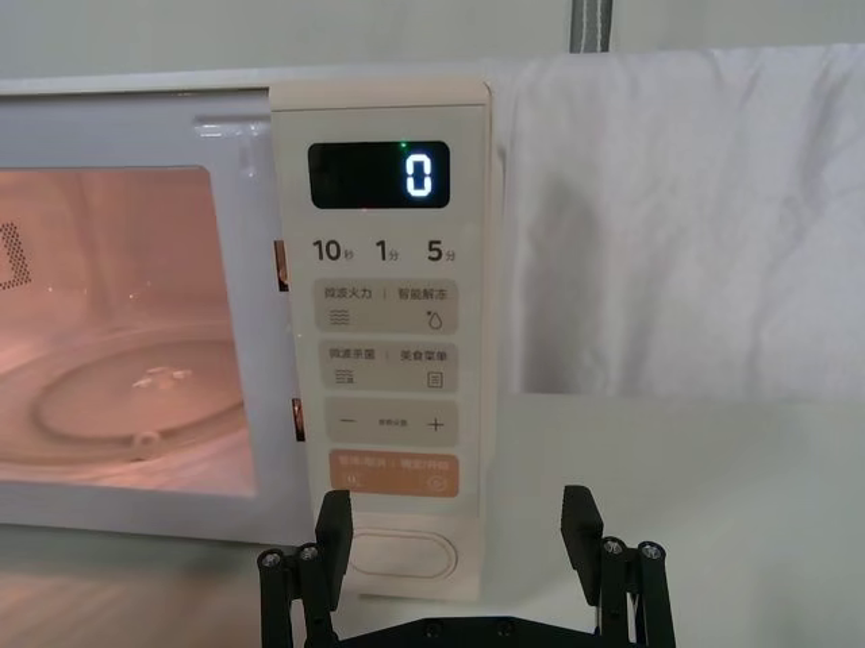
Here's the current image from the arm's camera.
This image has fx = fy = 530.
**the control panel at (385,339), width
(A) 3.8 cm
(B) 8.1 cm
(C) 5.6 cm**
(B)

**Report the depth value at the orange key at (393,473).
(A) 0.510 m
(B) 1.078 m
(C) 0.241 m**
(C)

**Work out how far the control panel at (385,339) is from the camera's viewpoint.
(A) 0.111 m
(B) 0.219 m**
(B)

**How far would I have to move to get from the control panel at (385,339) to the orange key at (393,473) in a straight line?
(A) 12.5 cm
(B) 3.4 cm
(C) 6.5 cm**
(C)

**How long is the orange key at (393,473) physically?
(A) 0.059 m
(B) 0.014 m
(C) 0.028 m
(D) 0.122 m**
(A)

